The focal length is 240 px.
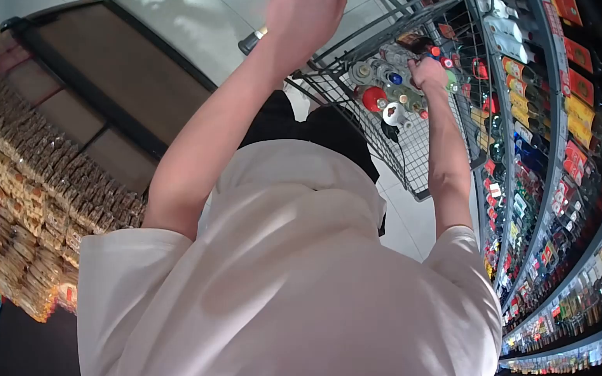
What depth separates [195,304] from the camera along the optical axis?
0.165 m

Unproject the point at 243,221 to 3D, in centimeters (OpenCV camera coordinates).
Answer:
(-6.5, 3.7, 26.2)

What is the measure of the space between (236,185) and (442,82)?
0.533 meters

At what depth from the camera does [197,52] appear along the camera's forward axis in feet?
3.381

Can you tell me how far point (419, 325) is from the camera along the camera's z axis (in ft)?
0.595

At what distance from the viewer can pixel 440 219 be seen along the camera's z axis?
0.327 m

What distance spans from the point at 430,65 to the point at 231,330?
2.119 feet

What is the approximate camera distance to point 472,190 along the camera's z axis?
1656 millimetres

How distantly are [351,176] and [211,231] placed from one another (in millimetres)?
281

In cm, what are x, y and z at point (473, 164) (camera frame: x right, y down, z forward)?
(67.4, -10.5, 75.4)

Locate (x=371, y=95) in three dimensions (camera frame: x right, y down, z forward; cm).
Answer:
(22.5, -29.4, 69.2)

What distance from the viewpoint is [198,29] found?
96.2 cm

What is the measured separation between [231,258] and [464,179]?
1.227ft

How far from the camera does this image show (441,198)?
342 millimetres

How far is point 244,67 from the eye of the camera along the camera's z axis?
25.5 cm

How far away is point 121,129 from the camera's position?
0.587 meters
